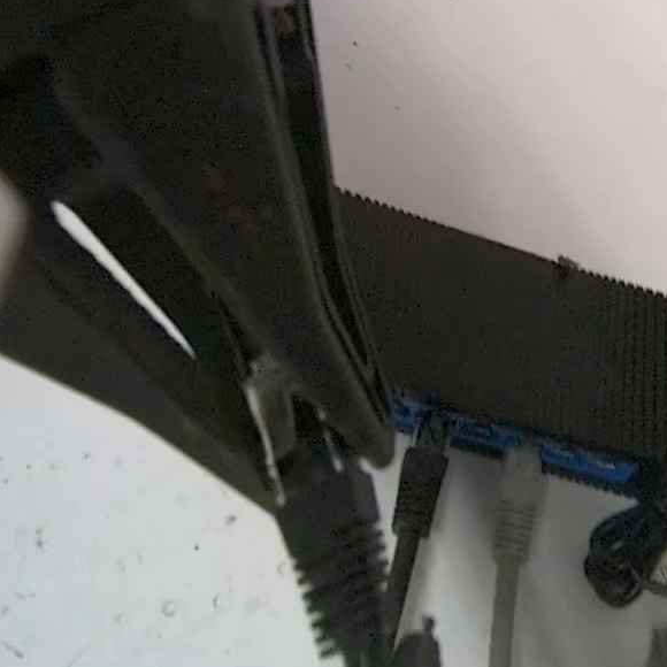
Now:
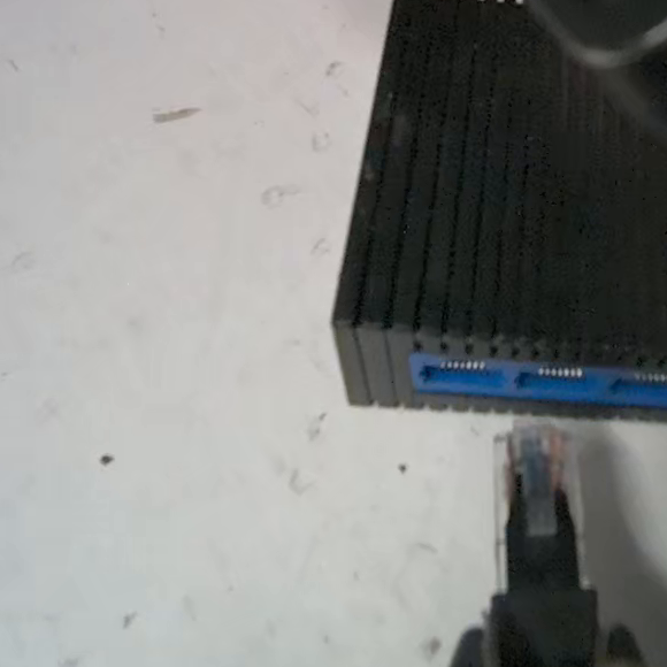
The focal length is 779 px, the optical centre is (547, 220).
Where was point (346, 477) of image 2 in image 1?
hidden
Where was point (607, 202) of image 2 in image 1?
[392, 333]
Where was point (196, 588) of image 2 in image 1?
[124, 453]
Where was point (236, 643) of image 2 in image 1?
[135, 485]
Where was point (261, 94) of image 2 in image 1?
hidden
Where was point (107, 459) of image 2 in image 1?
hidden
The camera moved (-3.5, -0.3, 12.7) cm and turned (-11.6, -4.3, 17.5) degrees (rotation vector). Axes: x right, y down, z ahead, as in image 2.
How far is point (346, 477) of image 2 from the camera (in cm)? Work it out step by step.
Match in image 1: hidden, so can't triangulate
Estimated depth ~ 12.3 cm
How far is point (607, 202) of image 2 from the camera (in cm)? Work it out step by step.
Match in image 1: (392, 333)
Lens distortion: small, but non-square pixels can throw off triangulation
Estimated depth ~ 12.2 cm
